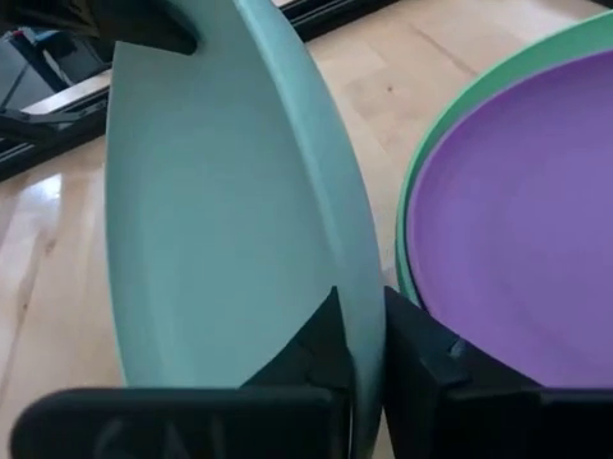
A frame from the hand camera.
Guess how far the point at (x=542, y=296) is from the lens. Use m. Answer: Around 0.144 metres
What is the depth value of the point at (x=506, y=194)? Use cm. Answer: Around 17.5 centimetres
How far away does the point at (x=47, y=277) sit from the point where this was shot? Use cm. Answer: Around 32.4 centimetres
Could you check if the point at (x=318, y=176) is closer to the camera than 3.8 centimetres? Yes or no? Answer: No
